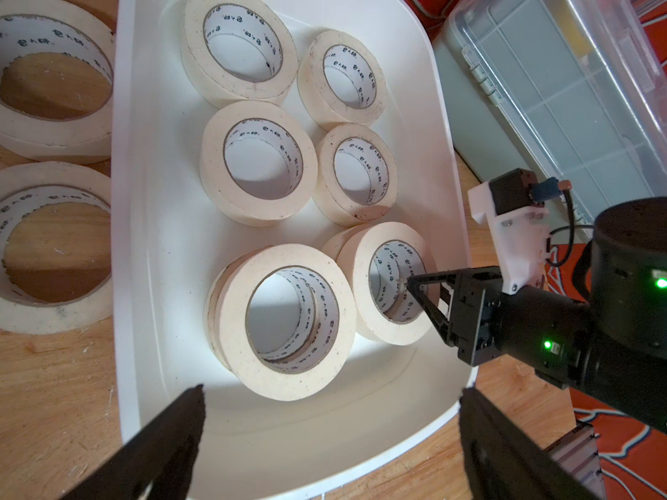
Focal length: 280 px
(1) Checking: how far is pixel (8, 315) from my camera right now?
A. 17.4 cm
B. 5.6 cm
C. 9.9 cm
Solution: A.
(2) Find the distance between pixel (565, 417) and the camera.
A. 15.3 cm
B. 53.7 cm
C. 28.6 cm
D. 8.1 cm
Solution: B.
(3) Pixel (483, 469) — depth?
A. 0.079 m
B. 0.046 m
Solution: A.
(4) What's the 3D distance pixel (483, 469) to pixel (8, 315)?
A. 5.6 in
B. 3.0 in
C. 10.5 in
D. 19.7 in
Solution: C.
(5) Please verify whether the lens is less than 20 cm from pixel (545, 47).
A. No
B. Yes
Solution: A.
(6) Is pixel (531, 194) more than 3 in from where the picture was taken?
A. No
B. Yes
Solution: B.
